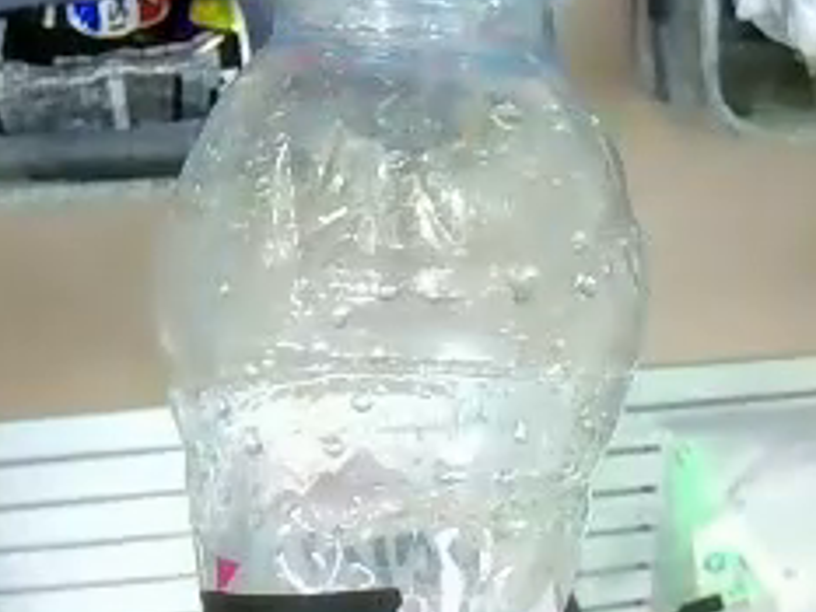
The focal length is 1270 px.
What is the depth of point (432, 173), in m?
0.104
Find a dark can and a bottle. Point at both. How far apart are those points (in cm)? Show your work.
Dark can: at (124, 61), depth ≈ 49.7 cm
Bottle: at (404, 295), depth ≈ 10.3 cm
Difference in the image plane ≈ 15.2 cm
Depth difference = 49.7 - 10.3 = 39.4 cm
Total distance = √(difference in the image plane² + depth difference²) = √(15.2² + 39.4²) = 42.2 cm
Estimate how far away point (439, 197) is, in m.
0.104
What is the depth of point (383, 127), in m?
0.106
